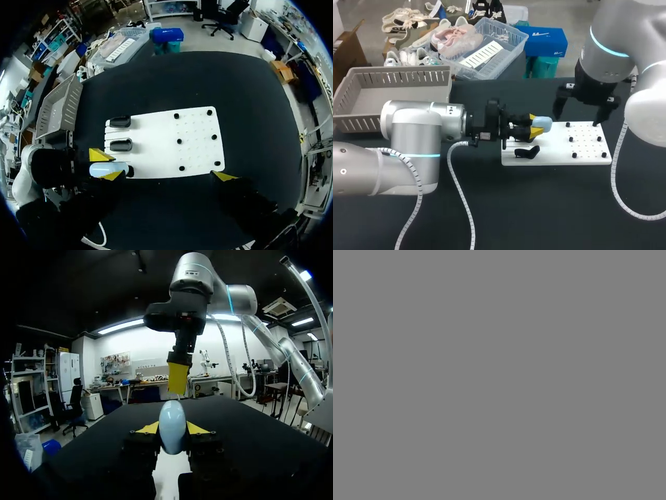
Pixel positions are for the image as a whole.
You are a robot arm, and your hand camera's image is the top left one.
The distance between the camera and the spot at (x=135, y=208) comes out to 22.4 cm.
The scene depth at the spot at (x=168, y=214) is 21.1 cm.
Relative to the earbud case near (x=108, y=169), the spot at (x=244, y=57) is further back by 20.4 cm.
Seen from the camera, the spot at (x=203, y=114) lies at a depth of 26.5 cm.
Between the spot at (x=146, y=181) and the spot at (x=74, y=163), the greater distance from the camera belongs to the spot at (x=146, y=181).
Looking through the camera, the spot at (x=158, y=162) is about 24.5 cm away.
